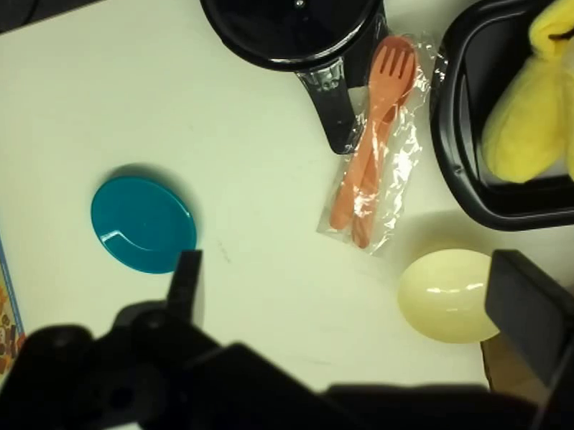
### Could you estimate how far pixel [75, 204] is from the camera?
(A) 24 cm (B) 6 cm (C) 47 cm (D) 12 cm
C

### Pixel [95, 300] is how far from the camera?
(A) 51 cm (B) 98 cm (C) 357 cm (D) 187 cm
A

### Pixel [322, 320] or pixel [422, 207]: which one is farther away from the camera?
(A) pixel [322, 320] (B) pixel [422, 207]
A

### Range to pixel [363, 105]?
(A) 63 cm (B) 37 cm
B

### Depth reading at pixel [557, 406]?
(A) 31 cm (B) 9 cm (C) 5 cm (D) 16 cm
B

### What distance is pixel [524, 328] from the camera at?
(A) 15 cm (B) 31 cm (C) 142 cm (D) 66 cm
A

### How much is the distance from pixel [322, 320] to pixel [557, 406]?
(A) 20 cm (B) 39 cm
B

